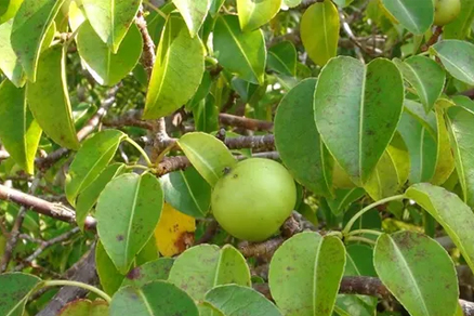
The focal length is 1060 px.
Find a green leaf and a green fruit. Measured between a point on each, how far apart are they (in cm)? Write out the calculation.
Green leaf: at (425, 295), depth ≈ 39.7 cm
Green fruit: at (253, 199), depth ≈ 49.3 cm
Offset across the image ≈ 7.6 cm
Depth offset = 49.3 − 39.7 = 9.6 cm
Total distance = √(offset across the image² + depth offset²) = √(7.6² + 9.6²) = 12.2 cm
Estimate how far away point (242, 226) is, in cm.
50.1
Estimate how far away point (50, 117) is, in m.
0.489
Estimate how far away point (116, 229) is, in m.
0.447
